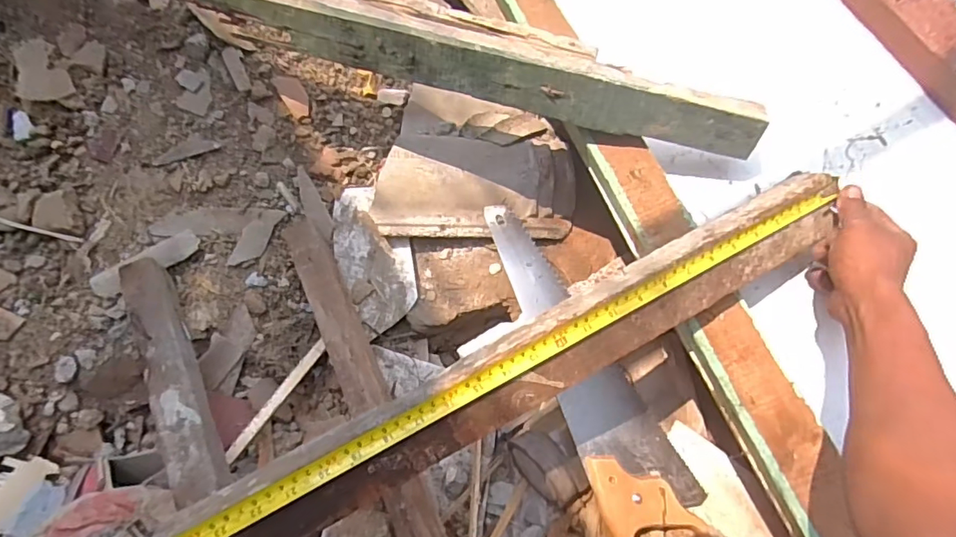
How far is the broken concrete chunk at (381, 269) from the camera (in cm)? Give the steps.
Opposite edges: (346, 188), (399, 320)
True span ~ 19.3 cm
Span in pixels = sqrt((399 - 346)**2 + (320 - 188)**2) = 142 px
Focal length ~ 510 px
Depth = focal length * true span / span in pixels = 510 * 19.3 / 142 = 69.3 cm
